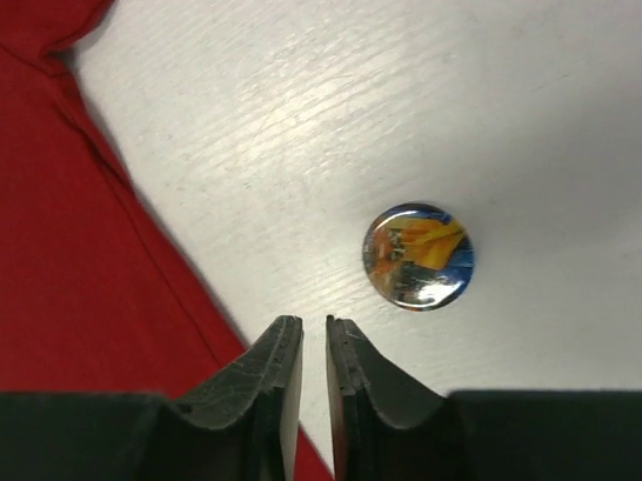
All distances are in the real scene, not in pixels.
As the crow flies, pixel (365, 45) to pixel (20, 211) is 0.190 m.
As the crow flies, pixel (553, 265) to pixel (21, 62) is 0.237 m.
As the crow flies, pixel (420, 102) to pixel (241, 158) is 0.075 m.
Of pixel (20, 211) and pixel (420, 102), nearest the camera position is pixel (420, 102).
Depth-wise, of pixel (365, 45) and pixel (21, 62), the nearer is pixel (365, 45).
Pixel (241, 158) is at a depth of 0.193 m.
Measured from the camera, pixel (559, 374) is 0.186 m away.
